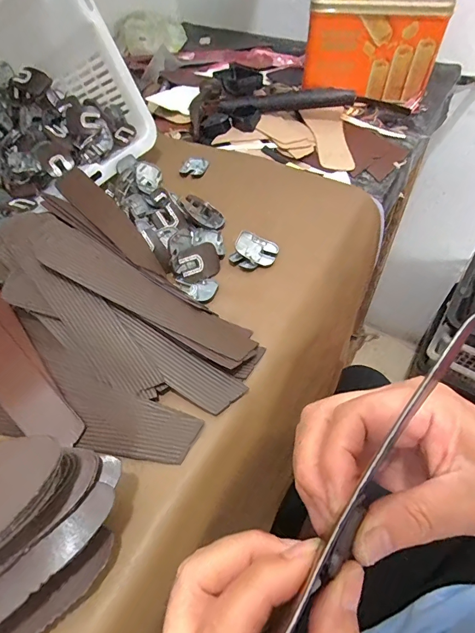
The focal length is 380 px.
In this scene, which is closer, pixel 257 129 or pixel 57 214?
pixel 57 214

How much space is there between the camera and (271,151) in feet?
1.641

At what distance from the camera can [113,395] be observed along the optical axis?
0.871ft

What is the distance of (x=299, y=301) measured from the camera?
0.335m

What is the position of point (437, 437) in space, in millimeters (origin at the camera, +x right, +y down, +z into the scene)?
(91, 55, 174)

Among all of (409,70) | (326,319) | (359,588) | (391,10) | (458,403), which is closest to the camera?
(359,588)

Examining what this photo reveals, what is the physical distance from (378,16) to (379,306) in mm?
868

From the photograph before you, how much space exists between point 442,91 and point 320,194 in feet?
1.488

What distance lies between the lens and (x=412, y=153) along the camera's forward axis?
0.520 m

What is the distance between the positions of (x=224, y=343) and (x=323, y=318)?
11.9 cm

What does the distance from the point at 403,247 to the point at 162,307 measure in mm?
903

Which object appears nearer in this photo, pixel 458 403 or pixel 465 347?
pixel 458 403

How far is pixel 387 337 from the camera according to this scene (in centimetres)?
124.3

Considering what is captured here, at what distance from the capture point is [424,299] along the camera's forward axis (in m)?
1.145

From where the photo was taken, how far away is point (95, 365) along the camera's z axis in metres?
0.274

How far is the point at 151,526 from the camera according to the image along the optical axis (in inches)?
8.94

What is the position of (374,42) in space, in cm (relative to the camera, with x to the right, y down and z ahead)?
(18.9, -37.9, 52.6)

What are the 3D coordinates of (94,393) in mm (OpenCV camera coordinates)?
(-100, 54, 266)

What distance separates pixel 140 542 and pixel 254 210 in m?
0.381

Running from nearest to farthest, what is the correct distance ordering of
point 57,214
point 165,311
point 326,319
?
point 165,311 < point 57,214 < point 326,319

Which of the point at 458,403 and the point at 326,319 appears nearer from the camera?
the point at 458,403

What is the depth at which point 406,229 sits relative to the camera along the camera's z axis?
98.6 cm

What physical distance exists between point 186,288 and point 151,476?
6.26 inches
